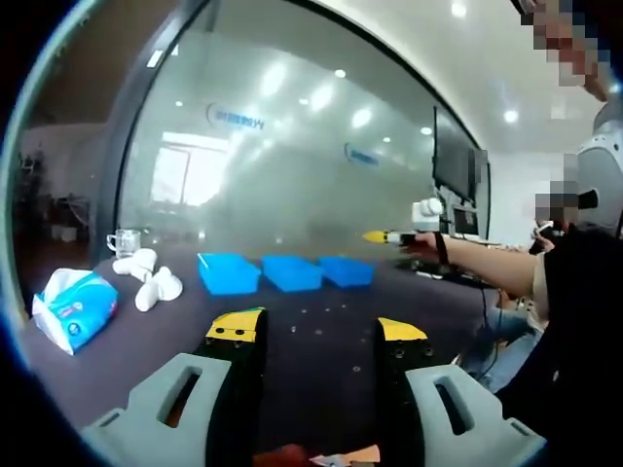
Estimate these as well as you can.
camera-to-surface at (193, 377) distance - 2.0 in.
nearer item, the surface at (383, 64) vs the surface at (265, 65) - The surface at (265, 65).
the surface at (200, 284) camera range - 16.1 in.
sensor-to-surface at (192, 243) distance - 25.7 in.
